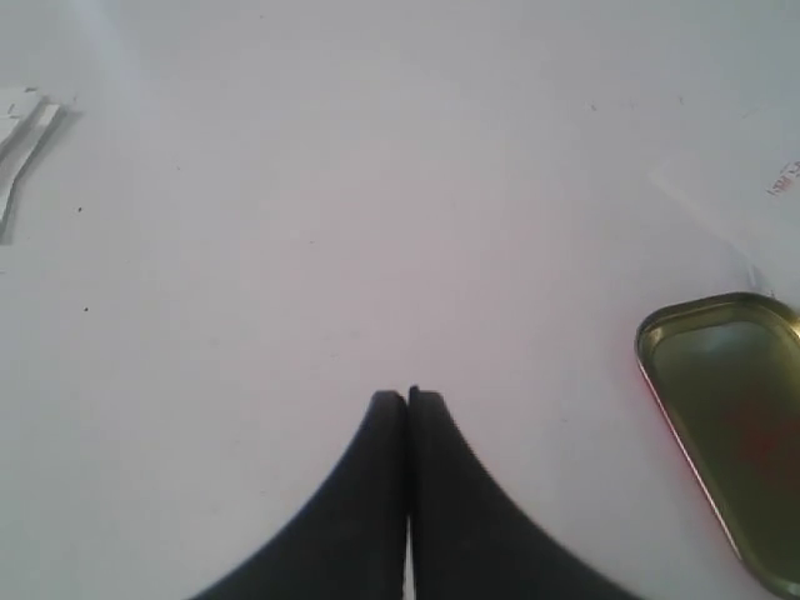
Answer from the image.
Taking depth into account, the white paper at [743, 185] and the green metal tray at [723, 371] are 12.8 cm apart.
